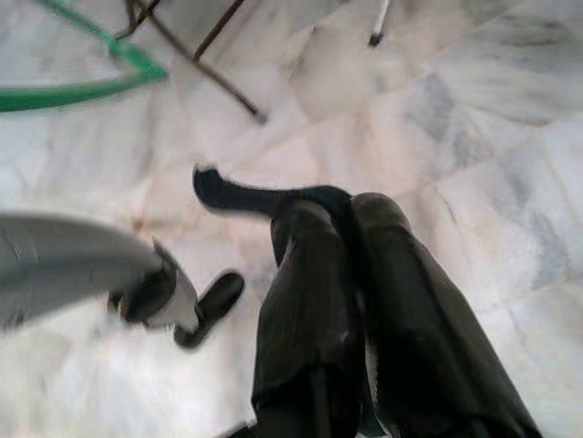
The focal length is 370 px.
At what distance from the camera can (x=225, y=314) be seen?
2.508 ft

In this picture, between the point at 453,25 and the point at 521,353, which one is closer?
the point at 521,353

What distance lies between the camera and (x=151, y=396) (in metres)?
0.757

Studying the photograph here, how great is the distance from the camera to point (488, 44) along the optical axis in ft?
2.994

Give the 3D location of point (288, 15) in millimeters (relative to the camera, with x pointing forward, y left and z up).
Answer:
(1092, 12, 592)

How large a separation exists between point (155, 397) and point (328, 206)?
0.821 meters

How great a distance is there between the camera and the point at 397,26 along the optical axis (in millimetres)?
985

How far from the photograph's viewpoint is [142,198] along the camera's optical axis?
3.118ft

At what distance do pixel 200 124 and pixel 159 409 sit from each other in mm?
696

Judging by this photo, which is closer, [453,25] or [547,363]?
[547,363]

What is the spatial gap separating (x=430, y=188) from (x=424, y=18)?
0.505 metres

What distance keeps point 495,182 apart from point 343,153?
331mm

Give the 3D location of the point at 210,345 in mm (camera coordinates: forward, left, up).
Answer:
(765, 171, -276)

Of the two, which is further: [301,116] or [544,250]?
[301,116]

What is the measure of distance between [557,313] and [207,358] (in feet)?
2.211

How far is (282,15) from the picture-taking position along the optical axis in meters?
1.100

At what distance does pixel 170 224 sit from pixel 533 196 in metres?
0.809

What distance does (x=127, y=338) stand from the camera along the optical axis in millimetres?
816

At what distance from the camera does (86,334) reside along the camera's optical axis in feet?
2.775

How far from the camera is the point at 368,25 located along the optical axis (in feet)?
3.303

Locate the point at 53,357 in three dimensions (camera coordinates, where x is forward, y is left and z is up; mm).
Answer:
(846, 558, -335)
